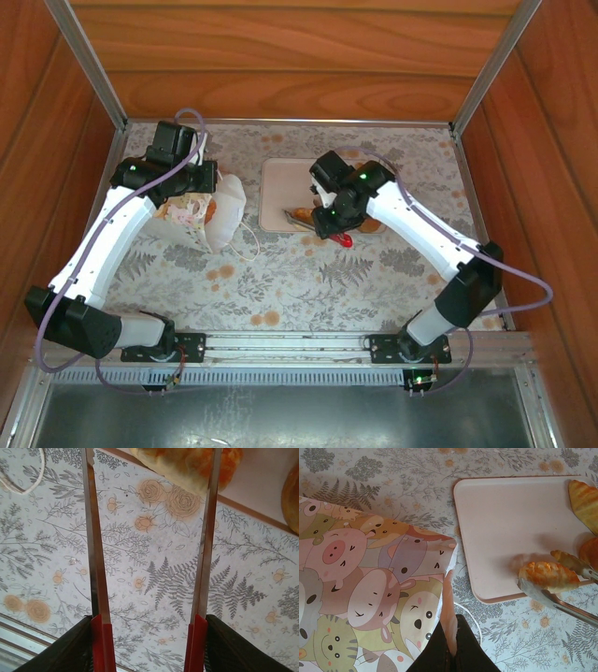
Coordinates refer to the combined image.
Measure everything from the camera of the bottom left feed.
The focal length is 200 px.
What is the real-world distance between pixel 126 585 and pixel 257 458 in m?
0.21

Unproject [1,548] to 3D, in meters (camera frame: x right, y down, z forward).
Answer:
(-0.210, -0.016, 0.281)

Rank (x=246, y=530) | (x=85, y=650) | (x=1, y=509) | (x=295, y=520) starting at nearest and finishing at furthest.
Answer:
(x=85, y=650)
(x=295, y=520)
(x=246, y=530)
(x=1, y=509)

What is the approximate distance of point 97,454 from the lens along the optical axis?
236mm

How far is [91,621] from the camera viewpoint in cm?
8.5

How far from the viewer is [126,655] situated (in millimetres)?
311

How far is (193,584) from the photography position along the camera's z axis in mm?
269

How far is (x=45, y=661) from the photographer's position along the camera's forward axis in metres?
0.06

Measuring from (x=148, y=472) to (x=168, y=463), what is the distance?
0.05 m

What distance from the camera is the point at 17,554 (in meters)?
0.28

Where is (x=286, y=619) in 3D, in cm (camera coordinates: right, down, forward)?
(18.1, 7.9, 27.1)

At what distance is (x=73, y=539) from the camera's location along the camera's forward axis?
26.8 cm

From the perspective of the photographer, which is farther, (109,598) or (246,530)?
(109,598)

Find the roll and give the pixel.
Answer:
(181, 457)

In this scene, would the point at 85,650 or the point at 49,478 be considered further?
the point at 49,478

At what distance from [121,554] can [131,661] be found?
17.0 centimetres

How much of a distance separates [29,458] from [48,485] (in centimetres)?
3.9

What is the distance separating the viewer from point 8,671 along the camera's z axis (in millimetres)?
336
